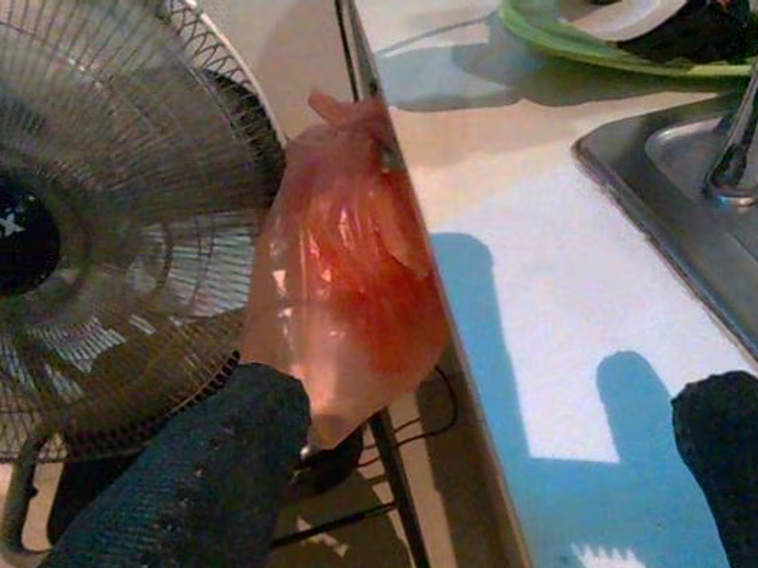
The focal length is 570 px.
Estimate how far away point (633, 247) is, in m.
0.183
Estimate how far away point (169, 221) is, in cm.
50.2
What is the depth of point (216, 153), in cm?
50.0
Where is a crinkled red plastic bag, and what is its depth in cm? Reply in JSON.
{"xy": [343, 309], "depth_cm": 48.1}
